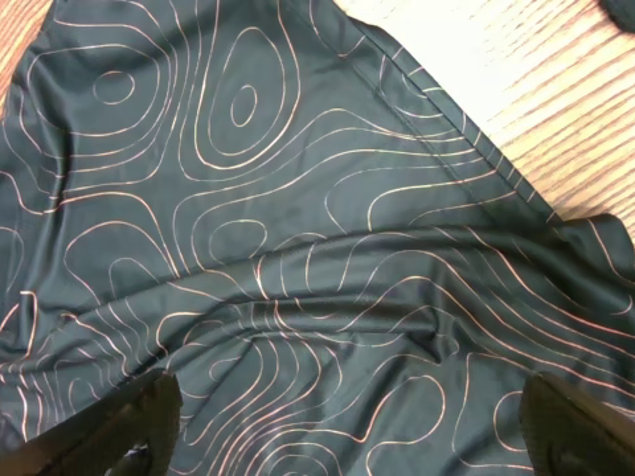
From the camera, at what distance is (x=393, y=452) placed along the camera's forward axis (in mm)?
273

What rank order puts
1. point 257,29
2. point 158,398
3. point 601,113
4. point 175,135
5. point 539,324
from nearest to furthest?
point 158,398 < point 601,113 < point 539,324 < point 257,29 < point 175,135

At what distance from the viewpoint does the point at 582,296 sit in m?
0.225

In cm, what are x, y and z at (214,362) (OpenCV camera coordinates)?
(-7.0, 8.7, 30.3)

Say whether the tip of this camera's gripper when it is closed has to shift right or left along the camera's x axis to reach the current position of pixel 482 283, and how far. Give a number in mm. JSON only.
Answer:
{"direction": "right", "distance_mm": 88}

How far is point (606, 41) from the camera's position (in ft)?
0.667

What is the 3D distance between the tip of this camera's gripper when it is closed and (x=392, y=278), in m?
0.167

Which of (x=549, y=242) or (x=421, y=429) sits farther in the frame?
(x=421, y=429)

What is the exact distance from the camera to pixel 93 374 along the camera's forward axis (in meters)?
0.340

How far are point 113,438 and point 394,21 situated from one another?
0.769ft

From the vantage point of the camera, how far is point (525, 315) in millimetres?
235

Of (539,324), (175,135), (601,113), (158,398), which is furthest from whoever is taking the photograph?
(175,135)

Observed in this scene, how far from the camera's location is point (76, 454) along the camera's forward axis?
63mm

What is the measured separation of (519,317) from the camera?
23.6 centimetres

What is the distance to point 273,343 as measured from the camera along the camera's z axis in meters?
0.288

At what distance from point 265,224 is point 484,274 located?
0.450ft

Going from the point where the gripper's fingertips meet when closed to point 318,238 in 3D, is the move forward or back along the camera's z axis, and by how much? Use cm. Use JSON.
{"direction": "forward", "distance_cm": 17.3}

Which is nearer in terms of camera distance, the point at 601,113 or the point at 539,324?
the point at 601,113

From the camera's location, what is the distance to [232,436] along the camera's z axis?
310mm

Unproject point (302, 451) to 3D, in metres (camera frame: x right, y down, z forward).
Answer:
(-0.010, 0.146, 0.294)

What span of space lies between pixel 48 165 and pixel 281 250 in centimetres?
18.6

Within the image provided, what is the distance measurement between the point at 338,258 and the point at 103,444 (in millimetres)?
202

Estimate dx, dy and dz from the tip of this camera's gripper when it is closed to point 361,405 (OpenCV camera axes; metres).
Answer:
(0.022, 0.073, 0.180)

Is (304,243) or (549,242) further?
(304,243)

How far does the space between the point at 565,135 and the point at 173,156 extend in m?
0.236

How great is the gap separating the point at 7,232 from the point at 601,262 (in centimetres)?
40.9

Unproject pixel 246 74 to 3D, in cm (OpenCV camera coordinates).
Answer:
(-4.3, -10.0, 26.5)
